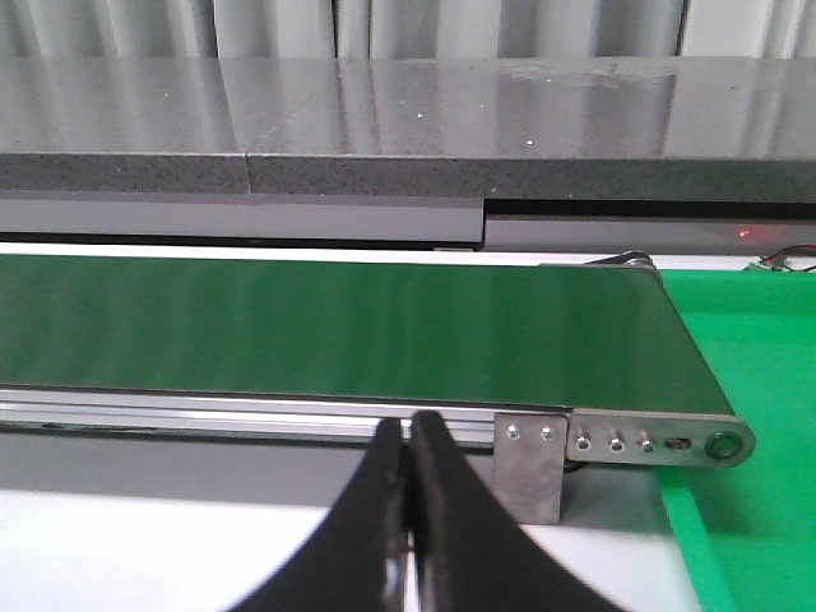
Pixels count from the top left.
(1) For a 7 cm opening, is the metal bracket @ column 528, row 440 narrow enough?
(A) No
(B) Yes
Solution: (B) Yes
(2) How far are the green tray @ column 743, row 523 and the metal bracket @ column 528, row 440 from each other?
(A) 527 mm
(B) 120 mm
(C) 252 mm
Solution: (B) 120 mm
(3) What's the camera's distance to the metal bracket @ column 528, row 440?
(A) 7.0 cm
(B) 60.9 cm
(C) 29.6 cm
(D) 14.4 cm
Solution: (C) 29.6 cm
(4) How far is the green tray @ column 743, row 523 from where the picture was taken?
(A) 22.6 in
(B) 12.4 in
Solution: (B) 12.4 in
